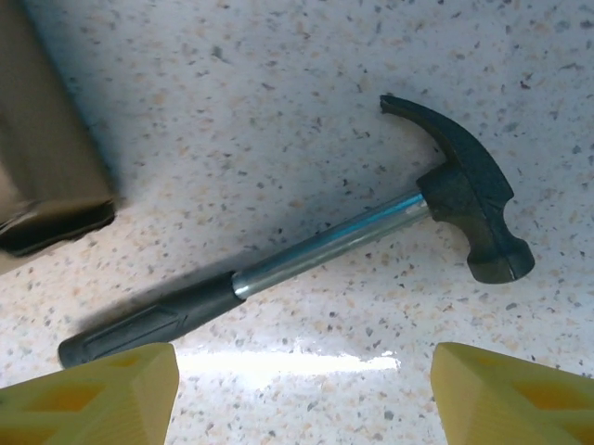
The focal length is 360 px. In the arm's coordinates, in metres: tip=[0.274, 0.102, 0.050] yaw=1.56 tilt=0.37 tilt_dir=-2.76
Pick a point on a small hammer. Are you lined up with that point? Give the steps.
Small hammer: at (306, 245)
Where the gripper would land: (319, 309)
Error right in the image: about -0.003 m
Error up in the image: about 0.025 m
Image right, in the arm's axes = (cos(yaw), sin(yaw)) = (cos(1.56), sin(1.56)) = (0.011, 1.000)
Image up, in the arm's axes = (-sin(yaw), cos(yaw)) = (-1.000, 0.011)
Move = error right * image right + error up * image up = -0.003 * (0.011, 1.000) + 0.025 * (-1.000, 0.011) = (-0.025, -0.003) m
Goal = tip + move = (0.274, 0.102) + (-0.025, -0.003) = (0.249, 0.099) m
Distance to move = sqrt((-0.025)^2 + (-0.003)^2) = 0.025 m
Lined up (within 0.02 m)? 0.025 >= 0.02, so no
